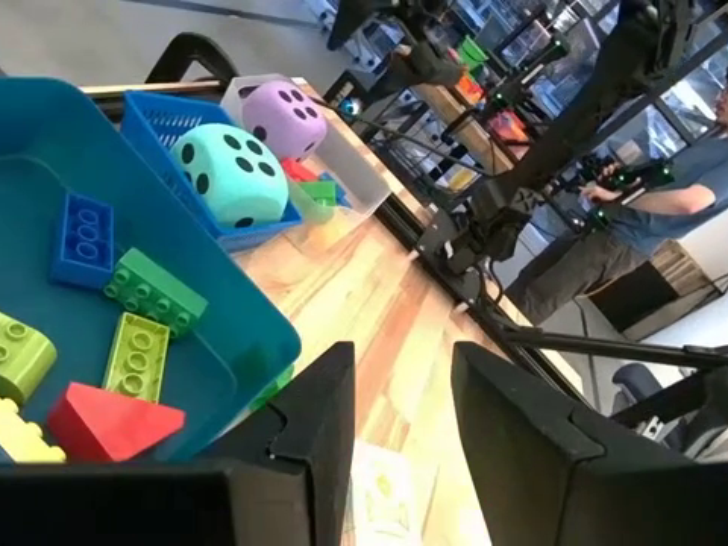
<question>Please indicate whether the gripper jaws are to the right or left of the green brick seen at (155, 296) in the image.
A: left B: right</question>
<answer>B</answer>
<question>Is a 900 mm forward movement of the gripper going to overshoot the blue basket seen at (161, 116) with the fingertips?
A: No B: Yes</question>
<answer>B</answer>
<question>To bring the blue basket seen at (161, 116) over to the green brick seen at (155, 296), does the robot need to move it down or up in the image?
A: up B: down</question>
<answer>B</answer>
